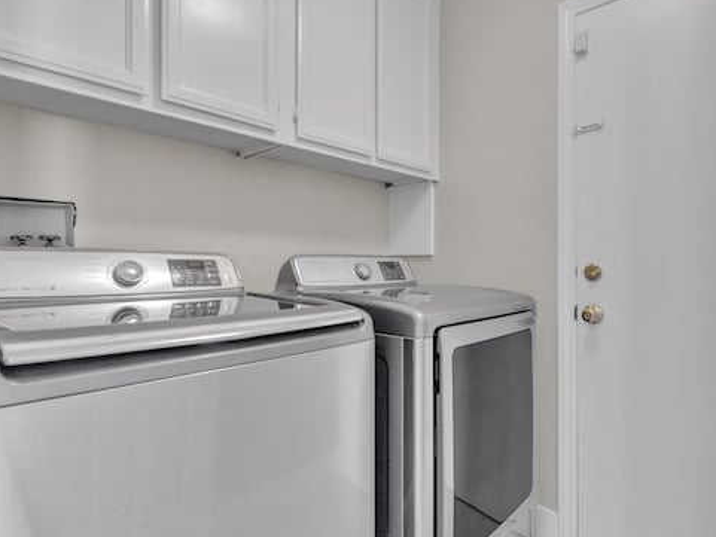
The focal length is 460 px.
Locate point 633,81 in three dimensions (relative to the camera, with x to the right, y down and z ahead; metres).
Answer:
(1.03, -0.70, 1.61)

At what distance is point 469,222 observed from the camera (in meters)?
2.19

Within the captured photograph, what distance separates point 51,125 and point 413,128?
1400 millimetres

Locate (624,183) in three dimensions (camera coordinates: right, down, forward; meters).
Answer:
(1.01, -0.32, 1.63)

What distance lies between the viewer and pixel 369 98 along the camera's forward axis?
1.96 m

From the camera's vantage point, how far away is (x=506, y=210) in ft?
6.70

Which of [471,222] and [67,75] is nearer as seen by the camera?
[67,75]

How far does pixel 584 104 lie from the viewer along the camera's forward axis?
1.75 metres

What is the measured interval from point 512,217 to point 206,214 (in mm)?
1304

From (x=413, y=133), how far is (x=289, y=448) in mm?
1640

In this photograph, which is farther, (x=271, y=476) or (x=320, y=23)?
(x=320, y=23)

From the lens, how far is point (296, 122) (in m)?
1.71

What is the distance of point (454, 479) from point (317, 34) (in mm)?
1624

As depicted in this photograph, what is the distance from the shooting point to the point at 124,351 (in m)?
0.75

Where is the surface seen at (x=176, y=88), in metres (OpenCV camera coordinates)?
(-0.54, -0.54, 1.42)

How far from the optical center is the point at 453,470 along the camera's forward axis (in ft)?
4.04

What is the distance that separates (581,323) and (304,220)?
1.28 metres

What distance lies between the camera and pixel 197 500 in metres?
0.82

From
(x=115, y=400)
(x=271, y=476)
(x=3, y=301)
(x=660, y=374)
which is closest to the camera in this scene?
(x=115, y=400)

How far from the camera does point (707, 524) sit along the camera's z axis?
1.44 m

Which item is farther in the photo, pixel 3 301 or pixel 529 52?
pixel 529 52

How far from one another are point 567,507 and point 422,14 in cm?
233

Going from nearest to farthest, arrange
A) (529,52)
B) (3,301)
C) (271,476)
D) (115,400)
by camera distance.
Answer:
(115,400) → (271,476) → (3,301) → (529,52)
